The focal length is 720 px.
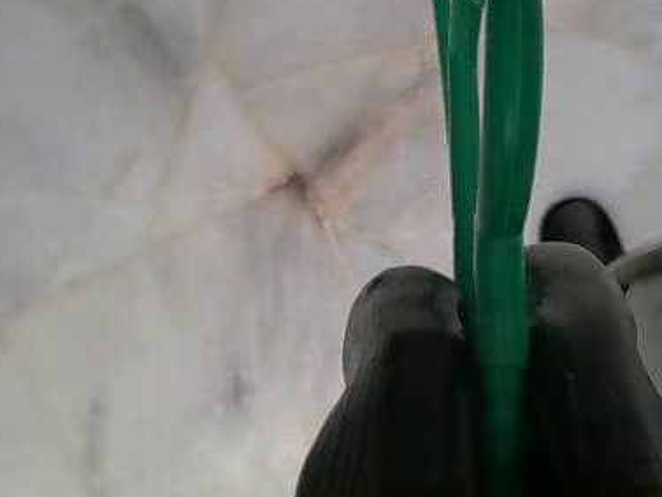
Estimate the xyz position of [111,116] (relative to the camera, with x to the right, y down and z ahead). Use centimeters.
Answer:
(-19.9, -12.1, 69.2)

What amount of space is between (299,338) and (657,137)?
1.225 feet

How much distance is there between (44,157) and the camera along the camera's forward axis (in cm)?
71.5

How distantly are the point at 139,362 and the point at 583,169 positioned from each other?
466 mm

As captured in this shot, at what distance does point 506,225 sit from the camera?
0.075m

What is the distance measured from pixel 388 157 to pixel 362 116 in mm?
43

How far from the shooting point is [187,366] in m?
0.726

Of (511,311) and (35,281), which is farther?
(35,281)

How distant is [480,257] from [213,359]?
2.178 ft

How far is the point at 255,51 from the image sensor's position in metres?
0.651

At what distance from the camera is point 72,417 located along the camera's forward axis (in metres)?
0.768

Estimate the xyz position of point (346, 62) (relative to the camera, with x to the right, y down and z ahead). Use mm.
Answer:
(15, -164, 634)

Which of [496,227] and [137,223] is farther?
[137,223]

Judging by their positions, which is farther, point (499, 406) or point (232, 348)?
point (232, 348)

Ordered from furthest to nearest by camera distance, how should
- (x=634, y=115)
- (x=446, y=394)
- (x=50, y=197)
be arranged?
(x=50, y=197) → (x=634, y=115) → (x=446, y=394)

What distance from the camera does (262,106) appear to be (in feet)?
2.157

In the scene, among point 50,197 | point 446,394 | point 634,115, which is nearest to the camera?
point 446,394

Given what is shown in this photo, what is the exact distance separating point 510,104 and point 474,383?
28 millimetres

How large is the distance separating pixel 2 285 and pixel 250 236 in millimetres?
259

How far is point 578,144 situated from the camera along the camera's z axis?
59.7 centimetres

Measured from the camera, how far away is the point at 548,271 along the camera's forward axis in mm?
80

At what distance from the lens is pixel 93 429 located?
0.767 meters

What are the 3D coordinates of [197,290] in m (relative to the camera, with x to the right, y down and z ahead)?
(-0.125, 0.040, 0.708)
